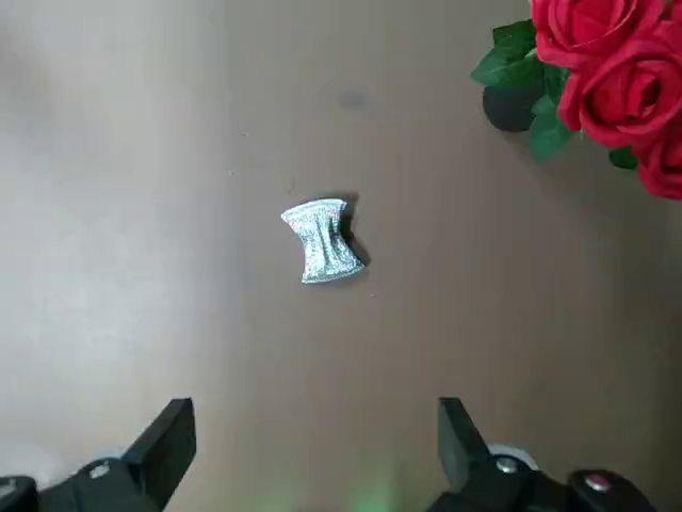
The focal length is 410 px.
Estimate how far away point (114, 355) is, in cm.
65.9
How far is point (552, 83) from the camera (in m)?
0.304
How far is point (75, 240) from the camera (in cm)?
62.6
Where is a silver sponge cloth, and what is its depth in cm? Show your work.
Pixel: (313, 221)
Edges: (311, 201), (336, 280)
Span in the image = √((336 - 311)² + (280 - 201)²) = 83 px
Physical span ≈ 12.1 cm
Distance = focal length · physical span / span in the image = 410 · 12.1 / 83 = 59.8 cm
